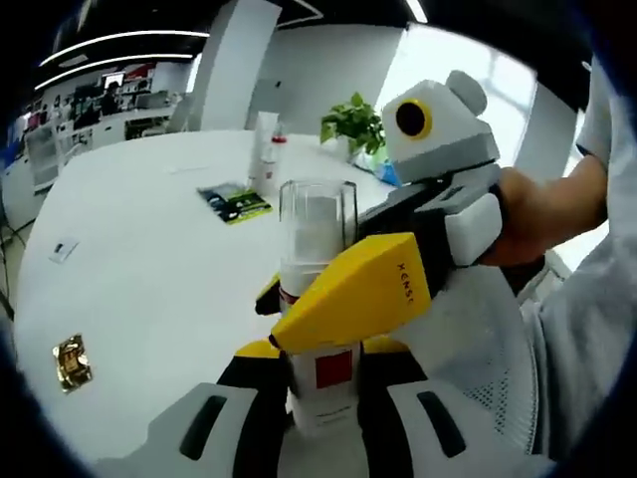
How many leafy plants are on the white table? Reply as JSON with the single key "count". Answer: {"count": 1}
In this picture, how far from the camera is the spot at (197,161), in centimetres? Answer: roughly 53.1 cm
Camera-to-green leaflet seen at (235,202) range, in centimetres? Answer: roughly 39.5 cm
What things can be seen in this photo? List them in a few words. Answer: Grippers, bottles, plant, flat packet, gold wrapper, white table, person's arm
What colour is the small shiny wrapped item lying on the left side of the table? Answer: The small shiny item is gold.
